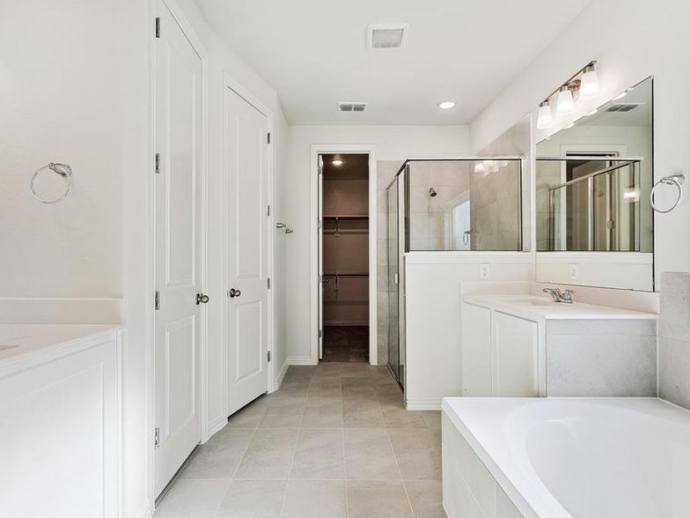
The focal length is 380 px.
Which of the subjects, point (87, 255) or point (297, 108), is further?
point (297, 108)

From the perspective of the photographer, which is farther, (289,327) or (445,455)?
(289,327)

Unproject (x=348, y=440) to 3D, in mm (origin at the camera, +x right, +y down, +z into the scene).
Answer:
(17, 1139, 2384)

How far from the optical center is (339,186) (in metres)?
6.43

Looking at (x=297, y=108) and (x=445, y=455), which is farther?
(x=297, y=108)

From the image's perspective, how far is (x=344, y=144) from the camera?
418 cm

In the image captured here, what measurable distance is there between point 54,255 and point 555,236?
2876 mm

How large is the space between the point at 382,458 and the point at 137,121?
6.93 feet

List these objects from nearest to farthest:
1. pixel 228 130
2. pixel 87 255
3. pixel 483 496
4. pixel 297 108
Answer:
pixel 483 496, pixel 87 255, pixel 228 130, pixel 297 108

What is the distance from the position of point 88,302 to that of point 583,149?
2714mm

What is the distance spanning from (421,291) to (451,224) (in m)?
0.62

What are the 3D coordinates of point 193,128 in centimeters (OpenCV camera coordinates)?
(-88, -76, 217)

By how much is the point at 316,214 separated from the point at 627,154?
2.75 m

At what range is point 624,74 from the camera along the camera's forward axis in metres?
1.98

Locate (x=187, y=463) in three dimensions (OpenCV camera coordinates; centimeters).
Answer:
(-87, 113, 208)

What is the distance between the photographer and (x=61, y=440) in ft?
3.77

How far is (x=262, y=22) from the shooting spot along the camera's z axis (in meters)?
2.37

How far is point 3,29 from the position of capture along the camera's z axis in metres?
1.48

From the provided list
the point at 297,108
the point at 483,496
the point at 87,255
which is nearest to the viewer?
the point at 483,496

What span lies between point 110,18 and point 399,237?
248 centimetres

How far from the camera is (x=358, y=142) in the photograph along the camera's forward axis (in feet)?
13.7

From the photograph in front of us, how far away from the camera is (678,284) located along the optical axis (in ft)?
5.41

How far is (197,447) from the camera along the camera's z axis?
2.23 meters
